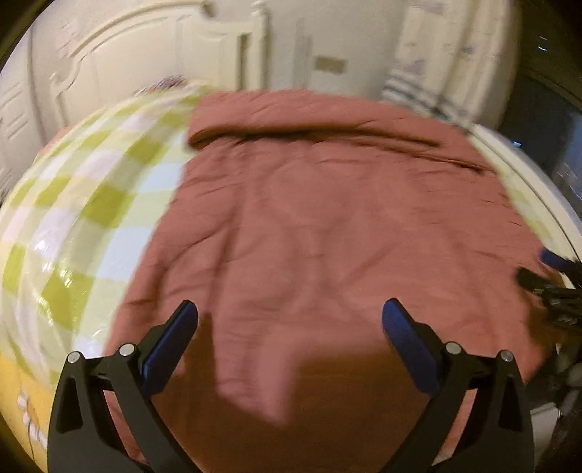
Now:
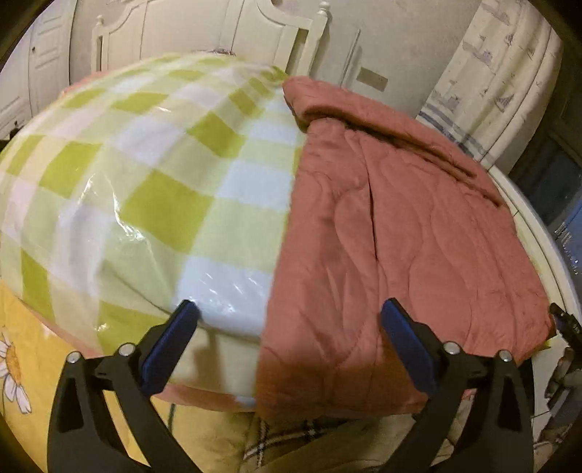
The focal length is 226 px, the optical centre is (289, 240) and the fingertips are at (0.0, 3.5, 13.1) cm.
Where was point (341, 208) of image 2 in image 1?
[172, 273]
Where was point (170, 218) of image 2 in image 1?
[67, 303]
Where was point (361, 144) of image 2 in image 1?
[248, 160]
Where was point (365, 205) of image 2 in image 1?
[210, 259]
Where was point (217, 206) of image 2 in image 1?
[97, 284]
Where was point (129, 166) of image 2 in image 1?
[40, 265]
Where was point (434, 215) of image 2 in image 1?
[338, 231]
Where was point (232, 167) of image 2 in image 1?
[114, 238]
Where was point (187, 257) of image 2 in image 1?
[77, 335]
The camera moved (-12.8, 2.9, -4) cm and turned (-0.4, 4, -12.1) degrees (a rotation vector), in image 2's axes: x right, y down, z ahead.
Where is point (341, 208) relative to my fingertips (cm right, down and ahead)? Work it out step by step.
Same point in image 1: (172, 273)
Lens distortion: significant, but it mostly cancels in the depth
Without the rotation = (172, 273) rotated by (0.4, -4, 12.1) degrees = (147, 245)
Shift in x = 147 − 341 = -194 px
Pixels from centre = 147 − 289 = -142 px
Depth = (focal length × move right − pixels from centre × move ahead) ÷ shift = (226 × (-12.8) − (-142) × (-4)) ÷ (-194) = (-2892.8 − 568) ÷ (-194) = -3460.8 ÷ (-194) = 17.8 cm
Right of the camera = (x − centre x) × depth ÷ focal length = (341 − 289) × 17.8 ÷ 226 = 4.1 cm
Down from the camera = (y − centre y) × depth ÷ focal length = (208 − 240) × 17.8 ÷ 226 = -2.5 cm
Offset = (right, down, depth) − fingertips = (4.1, -2.5, 17.8) − (0.0, 3.5, 13.1) = (4.1, -6.0, 4.7) cm
Would closing now pinch that exact spot? no
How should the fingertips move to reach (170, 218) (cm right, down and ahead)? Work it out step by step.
Same point in image 1: (67, 303)
Lens distortion: too large to triangulate
Depth ≈ 14.3 cm
Right of the camera ≈ -8.4 cm
Down from the camera ≈ -1.6 cm
Offset = (right, down, depth) − fingertips = (-8.4, -1.6, 14.3) − (0.0, 3.5, 13.1) = (-8.4, -5.1, 1.2) cm
Would closing now pinch that exact spot? no
